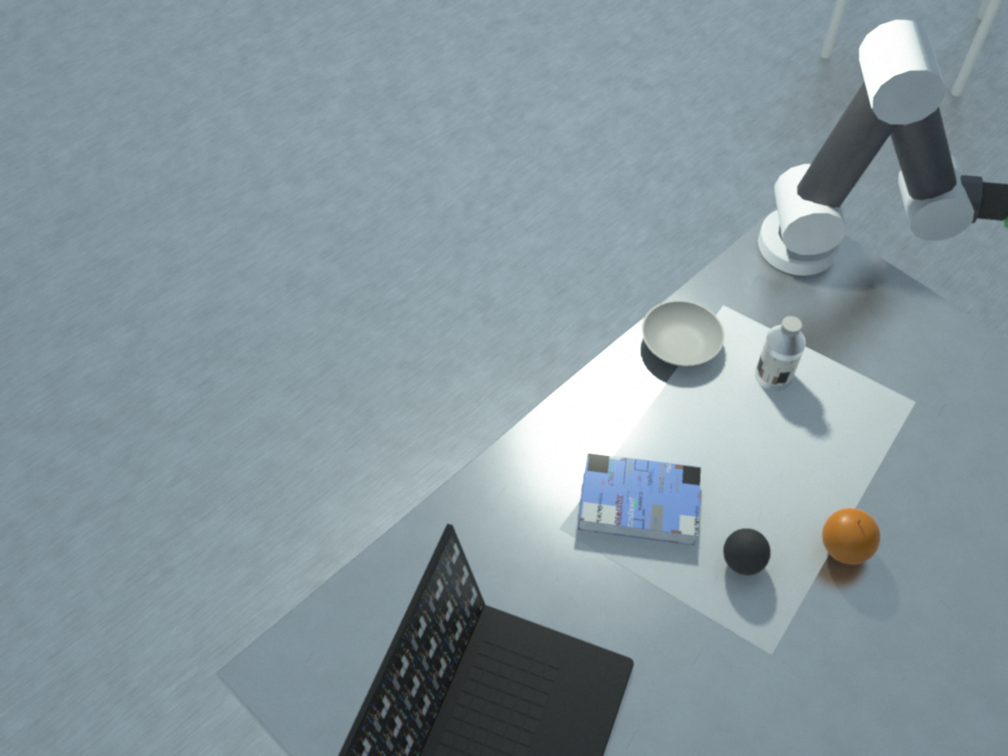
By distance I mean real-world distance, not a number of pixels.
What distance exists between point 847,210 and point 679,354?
4.341 feet

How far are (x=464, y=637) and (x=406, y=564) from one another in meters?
0.157

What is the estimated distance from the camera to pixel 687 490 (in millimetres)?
1744

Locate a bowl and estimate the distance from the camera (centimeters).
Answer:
(683,333), 195.0 centimeters

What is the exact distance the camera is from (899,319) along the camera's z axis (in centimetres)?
198.5

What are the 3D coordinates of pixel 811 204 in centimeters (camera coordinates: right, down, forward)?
(50.9, -28.7, 193.5)

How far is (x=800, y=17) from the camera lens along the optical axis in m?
3.499

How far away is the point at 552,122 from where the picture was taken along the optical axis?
10.509 feet

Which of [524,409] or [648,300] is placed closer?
[524,409]

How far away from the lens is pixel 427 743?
1.530 meters

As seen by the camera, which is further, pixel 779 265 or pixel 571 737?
pixel 779 265

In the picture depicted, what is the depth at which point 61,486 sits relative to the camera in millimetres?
2498

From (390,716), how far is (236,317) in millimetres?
1552

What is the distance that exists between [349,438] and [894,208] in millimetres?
1541

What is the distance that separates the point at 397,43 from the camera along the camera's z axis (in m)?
3.383

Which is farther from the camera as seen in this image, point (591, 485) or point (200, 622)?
point (200, 622)

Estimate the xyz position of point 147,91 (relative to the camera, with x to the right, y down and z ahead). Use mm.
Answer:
(-985, -793, 3237)

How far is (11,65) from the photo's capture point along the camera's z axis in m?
3.286

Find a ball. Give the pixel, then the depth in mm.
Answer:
(747, 551), 1649 mm
